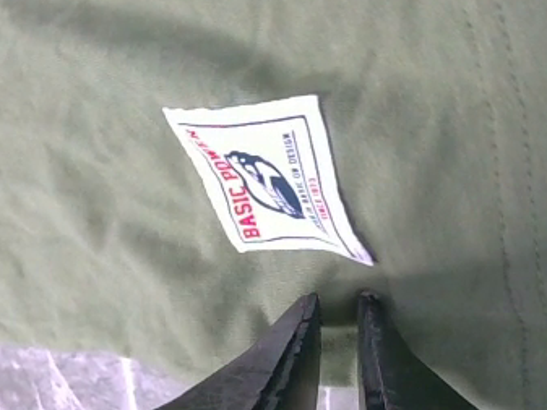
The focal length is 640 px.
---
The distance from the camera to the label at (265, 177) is 0.144 m.
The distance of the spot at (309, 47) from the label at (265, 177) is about 0.031 m.
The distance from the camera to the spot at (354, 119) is 0.126 m.
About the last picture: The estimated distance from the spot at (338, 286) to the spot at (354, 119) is 0.043 m.
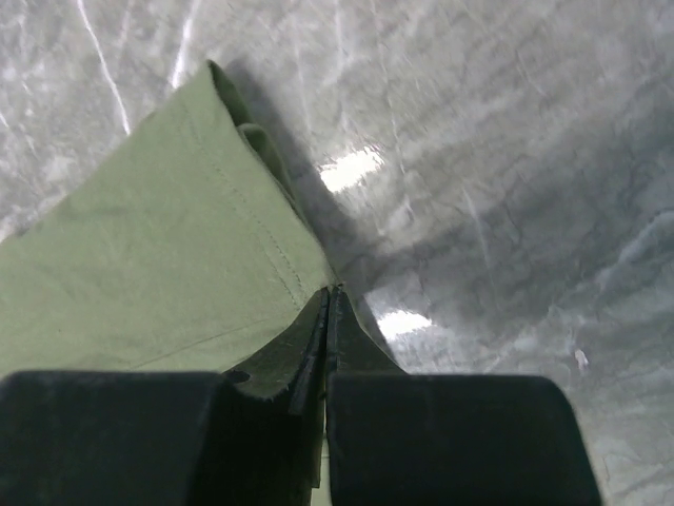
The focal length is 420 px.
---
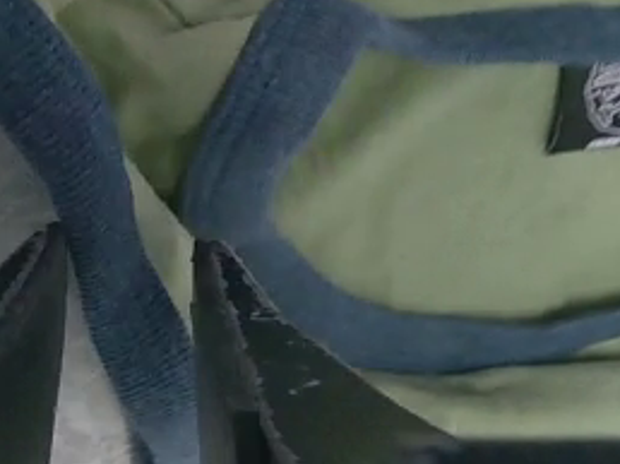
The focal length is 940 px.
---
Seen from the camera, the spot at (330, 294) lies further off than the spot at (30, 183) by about 0.049 m.
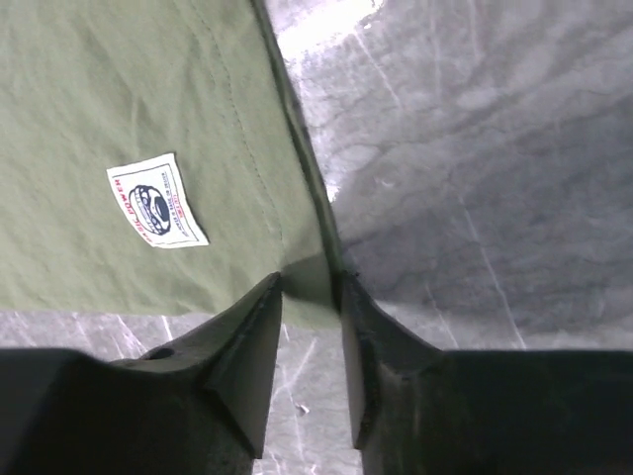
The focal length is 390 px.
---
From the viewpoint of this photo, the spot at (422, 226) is 0.127 m away.
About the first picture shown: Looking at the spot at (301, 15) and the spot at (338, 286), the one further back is the spot at (338, 286).
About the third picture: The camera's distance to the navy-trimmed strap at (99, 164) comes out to 0.162 m.
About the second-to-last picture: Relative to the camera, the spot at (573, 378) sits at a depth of 0.288 m.
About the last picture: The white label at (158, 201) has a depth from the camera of 0.162 m.
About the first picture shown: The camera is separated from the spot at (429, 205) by 0.125 m.
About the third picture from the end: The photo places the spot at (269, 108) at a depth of 0.162 m.
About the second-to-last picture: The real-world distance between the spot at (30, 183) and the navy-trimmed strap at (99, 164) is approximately 0.033 m.
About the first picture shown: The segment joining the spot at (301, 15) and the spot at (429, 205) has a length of 0.045 m.
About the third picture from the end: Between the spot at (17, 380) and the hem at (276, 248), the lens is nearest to the spot at (17, 380).
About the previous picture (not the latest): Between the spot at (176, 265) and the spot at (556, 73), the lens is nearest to the spot at (176, 265).
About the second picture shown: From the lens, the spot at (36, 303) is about 0.237 m away.
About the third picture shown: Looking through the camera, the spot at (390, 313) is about 0.248 m away.
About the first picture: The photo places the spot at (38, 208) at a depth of 0.201 m.
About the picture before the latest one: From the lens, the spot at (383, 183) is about 0.230 m away.
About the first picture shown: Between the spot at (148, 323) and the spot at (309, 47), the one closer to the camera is the spot at (309, 47).
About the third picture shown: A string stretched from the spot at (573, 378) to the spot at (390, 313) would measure 0.070 m.
